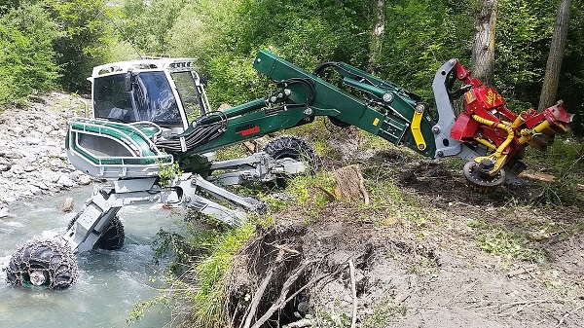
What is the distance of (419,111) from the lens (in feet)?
20.0

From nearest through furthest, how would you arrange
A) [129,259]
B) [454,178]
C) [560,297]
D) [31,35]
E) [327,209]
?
[560,297]
[327,209]
[454,178]
[129,259]
[31,35]

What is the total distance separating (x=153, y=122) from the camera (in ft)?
23.7

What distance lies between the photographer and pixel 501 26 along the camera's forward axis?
10812mm

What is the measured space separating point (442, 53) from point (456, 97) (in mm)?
5393

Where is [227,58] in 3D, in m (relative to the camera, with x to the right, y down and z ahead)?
(-1.94, -3.14, 15.86)

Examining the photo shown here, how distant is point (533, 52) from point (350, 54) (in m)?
4.57

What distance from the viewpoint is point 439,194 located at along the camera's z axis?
20.2 ft

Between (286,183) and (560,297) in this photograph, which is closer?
(560,297)

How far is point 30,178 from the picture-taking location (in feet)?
39.7

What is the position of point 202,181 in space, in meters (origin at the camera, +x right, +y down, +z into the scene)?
(-1.12, 0.22, 6.70)

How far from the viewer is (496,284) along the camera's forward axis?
13.0 feet

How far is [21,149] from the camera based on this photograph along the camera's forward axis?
1373 centimetres

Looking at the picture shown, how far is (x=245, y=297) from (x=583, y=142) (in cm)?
713

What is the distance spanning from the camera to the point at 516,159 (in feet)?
19.3

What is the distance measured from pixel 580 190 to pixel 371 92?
8.85 ft

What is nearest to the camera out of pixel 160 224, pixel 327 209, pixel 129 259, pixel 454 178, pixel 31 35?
pixel 327 209

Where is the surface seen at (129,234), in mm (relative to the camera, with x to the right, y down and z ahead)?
(-2793, 1208, 9141)

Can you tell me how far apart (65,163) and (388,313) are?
38.2 feet

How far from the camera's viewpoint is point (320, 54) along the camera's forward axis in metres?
13.7

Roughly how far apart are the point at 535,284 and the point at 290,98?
3.63 meters

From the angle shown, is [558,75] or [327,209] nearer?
[327,209]

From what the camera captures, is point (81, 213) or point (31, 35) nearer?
point (81, 213)
